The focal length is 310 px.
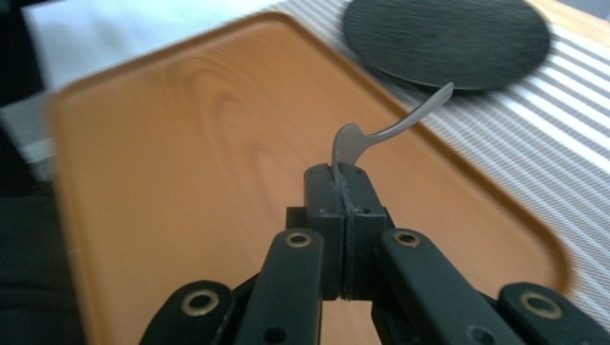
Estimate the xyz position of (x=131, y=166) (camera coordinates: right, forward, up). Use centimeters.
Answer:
(-14.0, 25.2, 0.6)

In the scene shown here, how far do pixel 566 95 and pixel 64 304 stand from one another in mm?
420

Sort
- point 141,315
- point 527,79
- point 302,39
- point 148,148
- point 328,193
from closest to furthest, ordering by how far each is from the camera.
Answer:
point 328,193 → point 141,315 → point 148,148 → point 527,79 → point 302,39

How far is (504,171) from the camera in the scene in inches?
9.38

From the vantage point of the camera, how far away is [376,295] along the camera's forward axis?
0.262ft

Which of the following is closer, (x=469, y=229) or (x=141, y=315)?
(x=141, y=315)

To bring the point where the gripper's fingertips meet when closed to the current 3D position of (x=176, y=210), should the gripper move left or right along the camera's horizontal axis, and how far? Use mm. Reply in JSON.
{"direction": "left", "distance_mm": 102}

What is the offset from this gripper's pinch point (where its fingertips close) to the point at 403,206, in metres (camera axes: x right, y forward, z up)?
(0.062, 0.108, -0.015)

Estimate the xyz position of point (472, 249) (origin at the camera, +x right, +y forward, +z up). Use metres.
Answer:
(0.110, 0.202, -0.050)

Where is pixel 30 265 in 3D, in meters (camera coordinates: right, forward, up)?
(-0.179, 0.204, -0.061)

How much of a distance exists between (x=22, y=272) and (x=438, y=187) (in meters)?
0.29

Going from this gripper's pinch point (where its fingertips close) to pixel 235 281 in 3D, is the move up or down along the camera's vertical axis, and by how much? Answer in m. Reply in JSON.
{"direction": "down", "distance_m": 0.060}

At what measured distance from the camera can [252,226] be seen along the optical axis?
0.22 meters

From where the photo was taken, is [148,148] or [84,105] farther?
[84,105]

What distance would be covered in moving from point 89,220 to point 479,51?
1.224ft

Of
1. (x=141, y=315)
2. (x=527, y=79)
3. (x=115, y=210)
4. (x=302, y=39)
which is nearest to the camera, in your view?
(x=141, y=315)

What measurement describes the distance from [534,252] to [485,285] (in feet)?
0.14

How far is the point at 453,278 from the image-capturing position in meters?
0.06

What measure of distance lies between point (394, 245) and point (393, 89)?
0.25 m

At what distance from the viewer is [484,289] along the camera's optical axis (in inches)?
7.38

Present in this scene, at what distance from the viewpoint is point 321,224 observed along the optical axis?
83 mm

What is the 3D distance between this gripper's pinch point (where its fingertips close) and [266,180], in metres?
0.13

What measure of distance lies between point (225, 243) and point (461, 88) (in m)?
0.23

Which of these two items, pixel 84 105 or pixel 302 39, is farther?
pixel 302 39

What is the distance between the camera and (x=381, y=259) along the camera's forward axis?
7.3 centimetres

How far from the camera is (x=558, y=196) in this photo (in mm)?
225

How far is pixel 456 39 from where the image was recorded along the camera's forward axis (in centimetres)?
32.0
